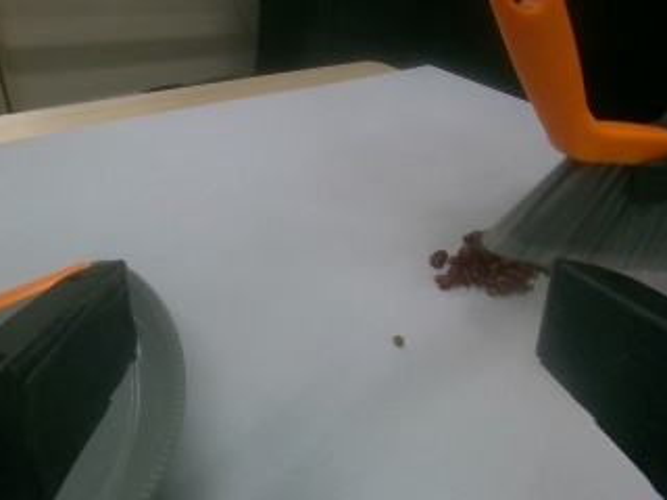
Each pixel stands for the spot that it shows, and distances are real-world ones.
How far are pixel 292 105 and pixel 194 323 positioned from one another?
313 mm

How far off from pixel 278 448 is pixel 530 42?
0.19 m

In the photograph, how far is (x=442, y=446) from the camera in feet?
0.63

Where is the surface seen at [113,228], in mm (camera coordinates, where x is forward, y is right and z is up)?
(265, -134, 13)

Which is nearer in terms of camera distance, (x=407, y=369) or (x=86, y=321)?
(x=86, y=321)

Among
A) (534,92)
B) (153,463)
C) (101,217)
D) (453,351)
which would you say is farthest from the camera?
(101,217)

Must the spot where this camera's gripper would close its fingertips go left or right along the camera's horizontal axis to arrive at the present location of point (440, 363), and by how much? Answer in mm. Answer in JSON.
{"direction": "right", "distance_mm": 53}

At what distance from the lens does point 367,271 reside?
27.6cm

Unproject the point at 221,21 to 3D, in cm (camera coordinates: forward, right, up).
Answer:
(158.9, -40.2, 82.1)

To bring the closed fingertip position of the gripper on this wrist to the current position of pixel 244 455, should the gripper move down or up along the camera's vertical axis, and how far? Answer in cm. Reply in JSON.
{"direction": "down", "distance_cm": 7.2}

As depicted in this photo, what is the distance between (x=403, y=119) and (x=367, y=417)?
0.37m

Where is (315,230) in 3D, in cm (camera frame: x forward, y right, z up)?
(30.0, -1.2, 1.3)

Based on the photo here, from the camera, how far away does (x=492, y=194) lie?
0.39 meters

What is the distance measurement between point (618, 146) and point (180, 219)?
0.24 m

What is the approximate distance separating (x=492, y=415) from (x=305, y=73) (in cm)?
53.4

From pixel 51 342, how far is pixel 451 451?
17.3cm

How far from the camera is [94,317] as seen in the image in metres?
0.07

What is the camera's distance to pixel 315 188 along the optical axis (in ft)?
1.13

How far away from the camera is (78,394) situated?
6.6 centimetres

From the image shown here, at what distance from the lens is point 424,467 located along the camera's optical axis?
184 millimetres

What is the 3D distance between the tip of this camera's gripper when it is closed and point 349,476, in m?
0.10

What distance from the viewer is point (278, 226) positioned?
29.7 cm

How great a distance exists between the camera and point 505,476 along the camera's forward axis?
7.41 inches

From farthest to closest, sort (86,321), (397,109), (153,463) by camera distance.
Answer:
(397,109)
(153,463)
(86,321)

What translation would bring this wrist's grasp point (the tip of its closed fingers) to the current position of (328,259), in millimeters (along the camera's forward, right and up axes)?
(165, -3, 2)

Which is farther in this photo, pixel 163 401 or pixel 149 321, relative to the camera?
pixel 149 321

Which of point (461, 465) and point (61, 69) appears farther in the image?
point (61, 69)
